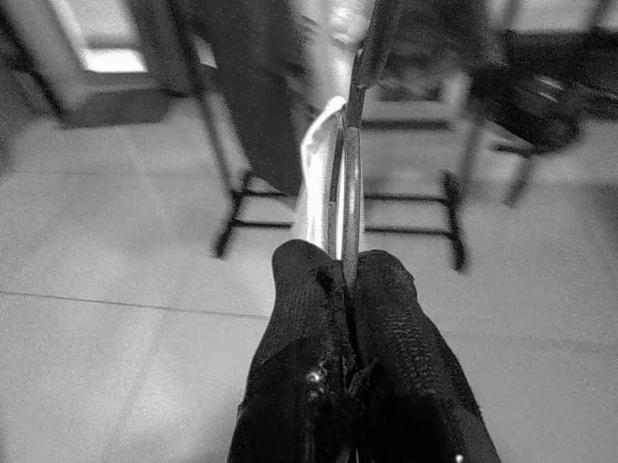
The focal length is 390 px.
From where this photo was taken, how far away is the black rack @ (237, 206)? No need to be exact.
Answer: 1090 mm
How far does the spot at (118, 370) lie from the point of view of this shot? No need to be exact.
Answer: 841 mm
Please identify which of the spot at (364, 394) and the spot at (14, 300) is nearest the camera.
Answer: the spot at (364, 394)
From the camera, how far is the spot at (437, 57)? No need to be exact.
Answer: 684 mm
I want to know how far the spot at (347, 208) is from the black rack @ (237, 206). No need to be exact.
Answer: 1023 mm
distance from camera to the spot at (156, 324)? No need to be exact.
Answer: 902 mm
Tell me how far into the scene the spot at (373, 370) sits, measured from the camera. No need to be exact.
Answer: 61 mm
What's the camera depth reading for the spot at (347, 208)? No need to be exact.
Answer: 90 mm
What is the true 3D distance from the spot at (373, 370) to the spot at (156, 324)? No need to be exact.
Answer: 938 mm
